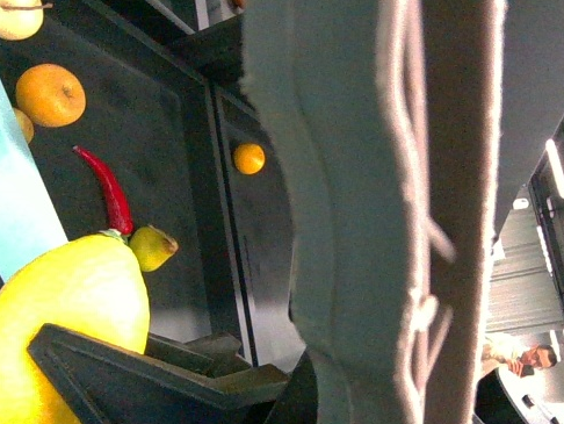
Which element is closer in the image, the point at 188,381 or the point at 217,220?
the point at 188,381

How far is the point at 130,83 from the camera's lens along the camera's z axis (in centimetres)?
86.7

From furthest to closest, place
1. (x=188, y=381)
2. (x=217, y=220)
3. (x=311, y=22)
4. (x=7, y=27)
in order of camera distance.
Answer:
(x=217, y=220) → (x=7, y=27) → (x=188, y=381) → (x=311, y=22)

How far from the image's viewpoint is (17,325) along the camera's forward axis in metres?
0.12

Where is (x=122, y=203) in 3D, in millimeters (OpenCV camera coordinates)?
(-243, -12, 725)

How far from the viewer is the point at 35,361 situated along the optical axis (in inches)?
4.75

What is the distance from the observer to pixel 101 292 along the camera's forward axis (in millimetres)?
136

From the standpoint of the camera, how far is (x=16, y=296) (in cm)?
12.9

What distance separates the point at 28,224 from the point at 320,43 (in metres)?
0.22

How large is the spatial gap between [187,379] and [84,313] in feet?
0.12

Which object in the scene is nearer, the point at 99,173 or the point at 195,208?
the point at 99,173

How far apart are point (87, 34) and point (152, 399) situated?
2.549 ft

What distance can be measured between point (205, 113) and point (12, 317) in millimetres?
905

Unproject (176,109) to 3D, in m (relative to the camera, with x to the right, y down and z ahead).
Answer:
(-0.219, -0.213, 0.998)

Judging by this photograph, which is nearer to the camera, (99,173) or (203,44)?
(99,173)

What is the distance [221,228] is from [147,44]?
35.9 cm

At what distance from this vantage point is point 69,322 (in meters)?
0.13

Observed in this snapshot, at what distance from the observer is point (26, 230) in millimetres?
231

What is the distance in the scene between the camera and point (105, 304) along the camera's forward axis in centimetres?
13.5

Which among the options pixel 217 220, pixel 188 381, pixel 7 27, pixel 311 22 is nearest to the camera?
pixel 311 22

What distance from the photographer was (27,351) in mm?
123

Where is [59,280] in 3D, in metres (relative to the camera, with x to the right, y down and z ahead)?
(-0.063, 0.020, 0.134)

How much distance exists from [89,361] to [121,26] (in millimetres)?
766
